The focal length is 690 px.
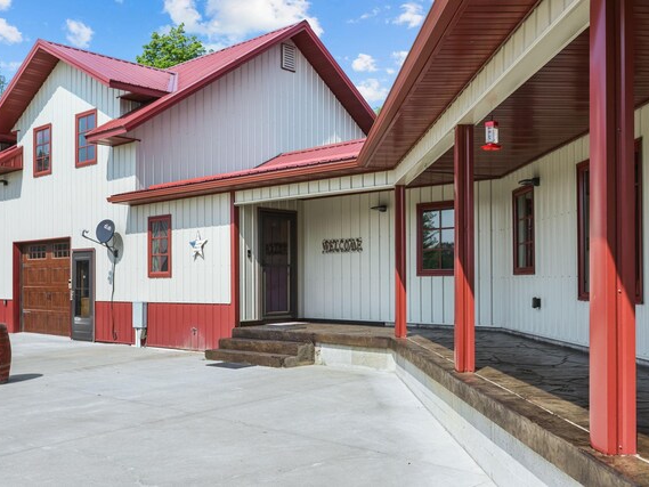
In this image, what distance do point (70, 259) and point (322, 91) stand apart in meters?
7.29

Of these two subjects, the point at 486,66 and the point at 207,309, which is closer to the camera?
the point at 486,66

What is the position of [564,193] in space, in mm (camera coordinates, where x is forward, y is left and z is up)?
(8335, -2869, 601)

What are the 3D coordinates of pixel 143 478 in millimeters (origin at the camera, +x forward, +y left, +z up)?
(4949, 1302, -1688)

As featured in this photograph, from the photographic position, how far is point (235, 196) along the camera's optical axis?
1190 centimetres

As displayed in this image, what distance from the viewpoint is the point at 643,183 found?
253 inches

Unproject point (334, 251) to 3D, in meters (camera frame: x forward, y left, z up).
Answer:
(12.52, -0.19, -0.14)

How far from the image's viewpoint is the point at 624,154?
3306mm

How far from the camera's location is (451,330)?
10.6 meters

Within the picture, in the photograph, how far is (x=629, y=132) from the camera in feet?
10.8

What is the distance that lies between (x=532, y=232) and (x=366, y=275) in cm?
333

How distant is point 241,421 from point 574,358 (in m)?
3.47

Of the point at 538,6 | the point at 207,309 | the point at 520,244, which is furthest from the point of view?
the point at 207,309

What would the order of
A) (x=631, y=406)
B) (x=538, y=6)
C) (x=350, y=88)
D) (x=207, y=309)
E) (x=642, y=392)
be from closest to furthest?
(x=631, y=406) < (x=538, y=6) < (x=642, y=392) < (x=207, y=309) < (x=350, y=88)

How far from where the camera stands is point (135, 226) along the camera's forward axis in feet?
45.2

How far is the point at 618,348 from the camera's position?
3.31 m

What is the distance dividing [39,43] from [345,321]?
384 inches

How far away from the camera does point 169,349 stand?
1299 centimetres

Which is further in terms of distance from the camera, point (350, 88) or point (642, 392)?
point (350, 88)

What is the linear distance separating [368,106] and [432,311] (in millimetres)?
8323

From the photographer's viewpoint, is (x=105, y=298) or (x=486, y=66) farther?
(x=105, y=298)

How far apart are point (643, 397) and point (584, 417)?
44.8 inches

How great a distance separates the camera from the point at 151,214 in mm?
13433
